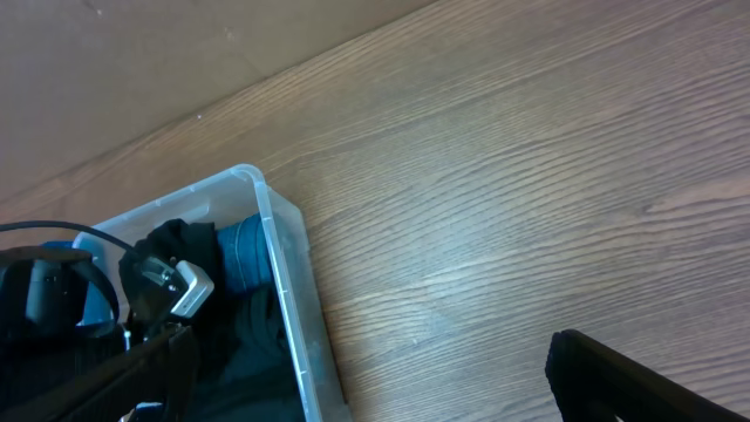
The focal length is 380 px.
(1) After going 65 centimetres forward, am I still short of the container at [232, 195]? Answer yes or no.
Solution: No
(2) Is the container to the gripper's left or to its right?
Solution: Left
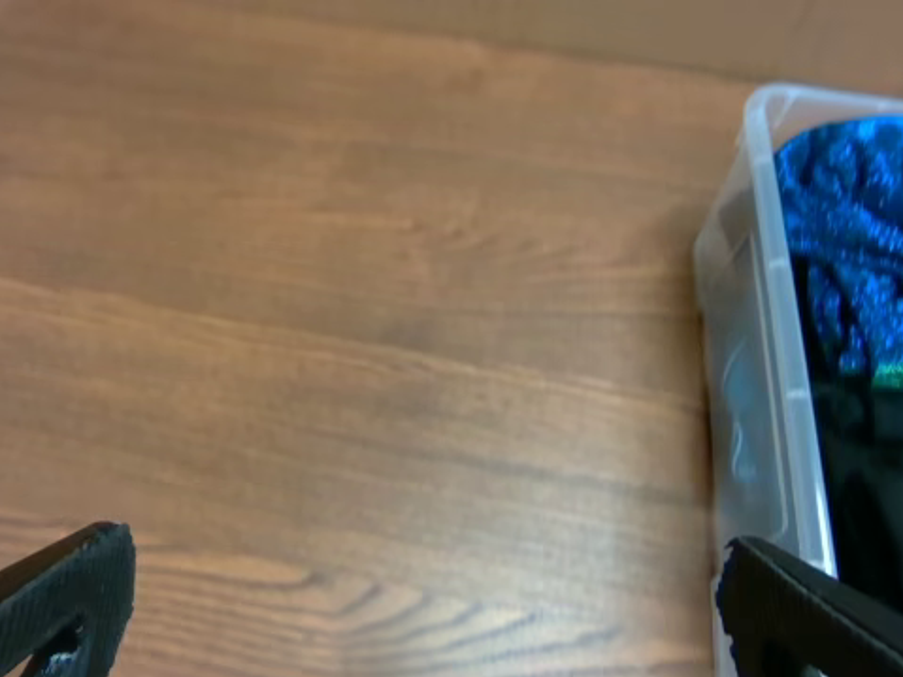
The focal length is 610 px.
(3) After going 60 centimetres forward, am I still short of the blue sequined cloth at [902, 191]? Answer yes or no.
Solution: No
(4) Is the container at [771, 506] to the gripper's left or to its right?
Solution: Right
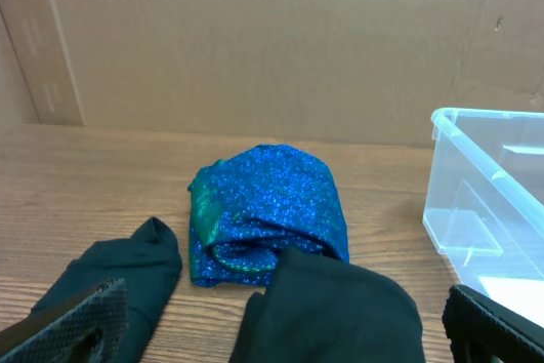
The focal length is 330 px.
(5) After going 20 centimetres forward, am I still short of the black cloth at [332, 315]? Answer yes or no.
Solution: No
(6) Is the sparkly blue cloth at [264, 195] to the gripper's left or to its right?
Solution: Left
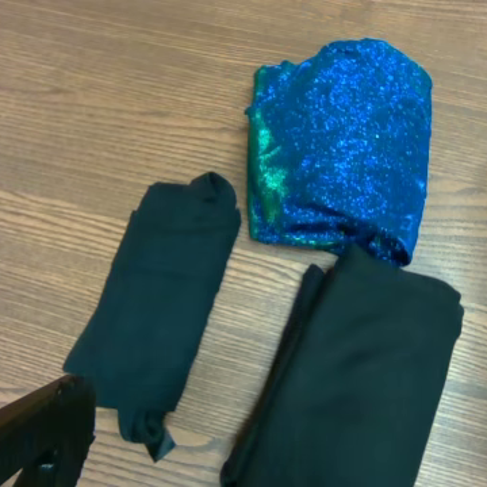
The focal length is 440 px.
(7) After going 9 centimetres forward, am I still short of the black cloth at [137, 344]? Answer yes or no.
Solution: Yes
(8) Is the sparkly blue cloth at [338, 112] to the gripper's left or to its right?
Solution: Right
